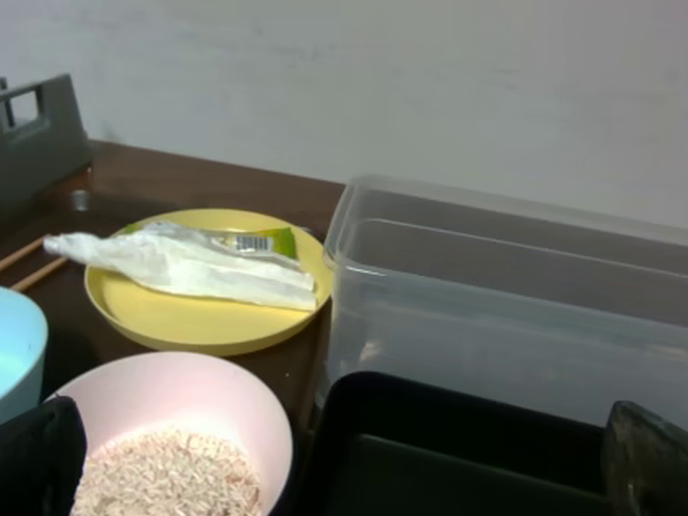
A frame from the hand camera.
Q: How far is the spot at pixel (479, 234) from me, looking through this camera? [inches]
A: 15.2 inches
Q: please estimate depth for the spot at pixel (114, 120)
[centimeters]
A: 63.8 centimeters
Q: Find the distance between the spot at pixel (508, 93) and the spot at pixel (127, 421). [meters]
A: 0.469 meters
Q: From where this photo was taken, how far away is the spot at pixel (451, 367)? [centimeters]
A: 29.6 centimeters
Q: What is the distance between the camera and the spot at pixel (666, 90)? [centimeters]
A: 51.8 centimeters
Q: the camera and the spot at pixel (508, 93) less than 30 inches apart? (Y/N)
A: Y
